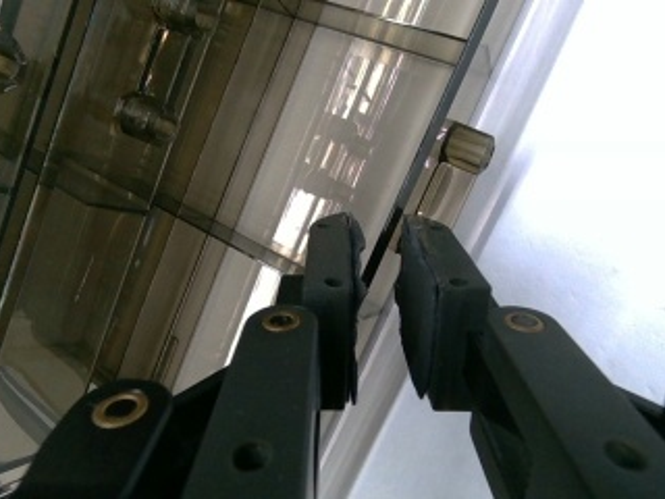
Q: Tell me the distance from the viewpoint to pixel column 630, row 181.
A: approx. 10.7 cm
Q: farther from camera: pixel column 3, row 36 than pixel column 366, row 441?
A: no
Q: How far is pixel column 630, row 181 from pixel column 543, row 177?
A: approx. 2.0 cm
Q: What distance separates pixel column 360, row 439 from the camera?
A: approx. 11.7 cm
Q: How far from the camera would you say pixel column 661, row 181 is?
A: approx. 10.5 cm
